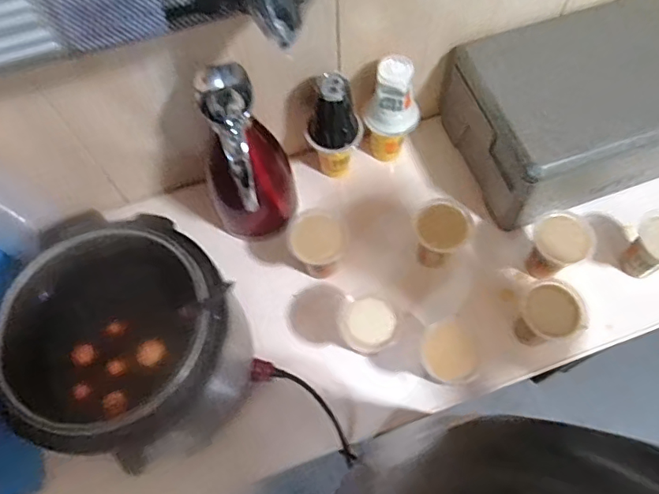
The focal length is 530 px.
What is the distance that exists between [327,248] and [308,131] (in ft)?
0.647

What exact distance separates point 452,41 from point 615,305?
0.513 meters

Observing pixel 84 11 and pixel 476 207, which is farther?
pixel 476 207

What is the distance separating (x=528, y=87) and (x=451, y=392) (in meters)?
0.509

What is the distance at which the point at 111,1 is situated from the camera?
468mm

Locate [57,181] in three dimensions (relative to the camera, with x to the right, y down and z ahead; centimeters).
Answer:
(-39.5, -9.6, 79.2)

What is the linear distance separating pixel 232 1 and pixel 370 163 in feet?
1.738

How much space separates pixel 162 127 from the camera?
815mm

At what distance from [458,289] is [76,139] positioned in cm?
62.9

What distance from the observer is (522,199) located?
2.716 ft

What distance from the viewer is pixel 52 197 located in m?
0.803

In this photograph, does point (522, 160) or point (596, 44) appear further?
point (596, 44)

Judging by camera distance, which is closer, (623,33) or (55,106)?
(55,106)

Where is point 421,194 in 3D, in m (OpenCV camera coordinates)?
(0.173, -0.098, 0.979)

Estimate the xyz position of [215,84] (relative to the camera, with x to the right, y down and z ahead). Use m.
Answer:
(-0.147, -0.210, 0.689)

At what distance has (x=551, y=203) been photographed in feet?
2.755

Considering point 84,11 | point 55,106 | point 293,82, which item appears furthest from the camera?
point 293,82

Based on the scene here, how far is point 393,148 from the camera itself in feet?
3.083

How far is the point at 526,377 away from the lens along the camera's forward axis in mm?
825

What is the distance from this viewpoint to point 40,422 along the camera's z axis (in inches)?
22.40

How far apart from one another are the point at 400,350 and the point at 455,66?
0.474 meters

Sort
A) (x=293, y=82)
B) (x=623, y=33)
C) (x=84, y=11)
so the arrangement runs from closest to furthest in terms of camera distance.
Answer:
(x=84, y=11) → (x=293, y=82) → (x=623, y=33)

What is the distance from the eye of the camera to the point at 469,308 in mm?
868
